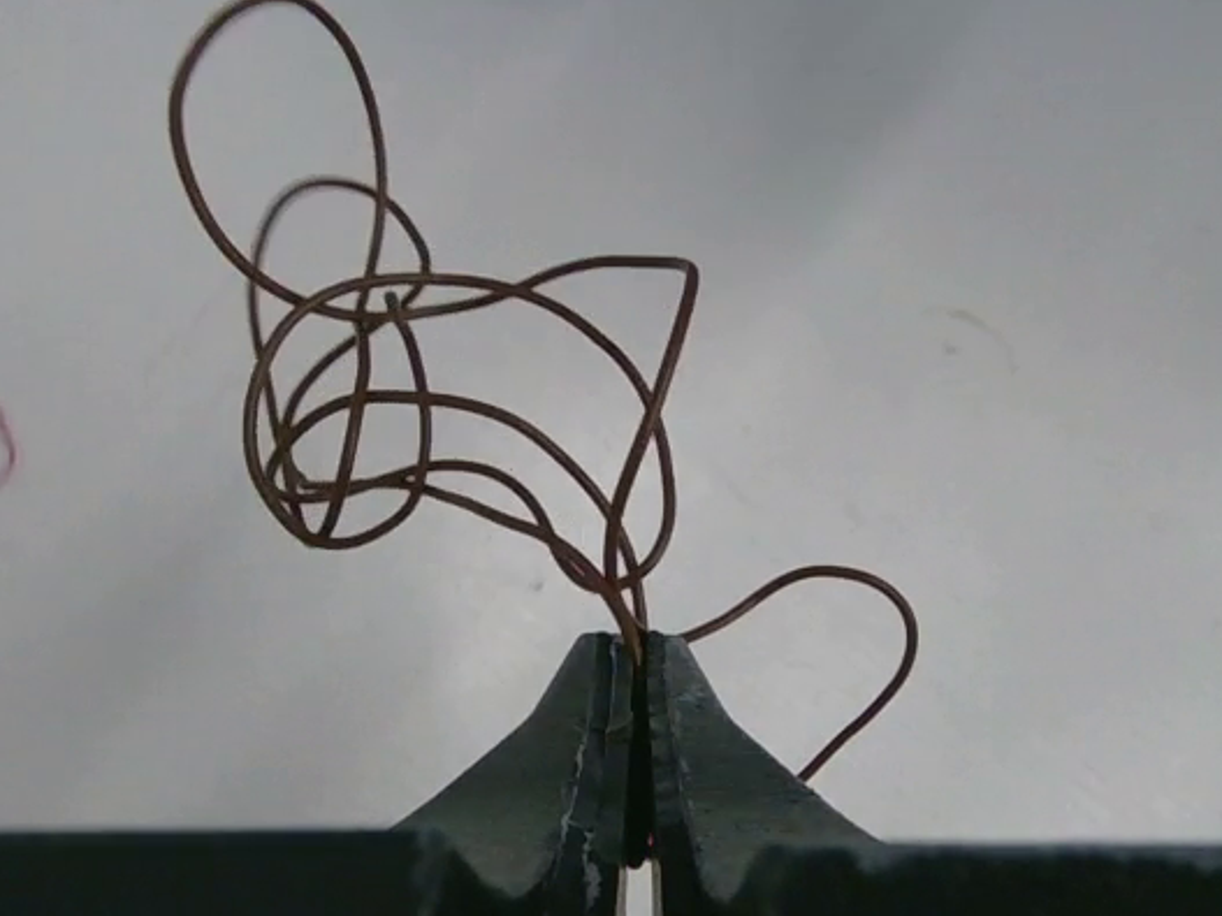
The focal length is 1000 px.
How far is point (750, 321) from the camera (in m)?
0.37
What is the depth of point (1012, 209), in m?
0.40
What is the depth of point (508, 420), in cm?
34.0
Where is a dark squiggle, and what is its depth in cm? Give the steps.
Location: (342, 300)
Opposite edges: (181, 183), (673, 524)
Size in the image = √((673 - 181)² + (524 - 183)²) = 599 px
Actual size ≈ 19.6 cm
Depth = focal length · actual size / size in the image = 1000 · 19.6 / 599 = 32.7 cm
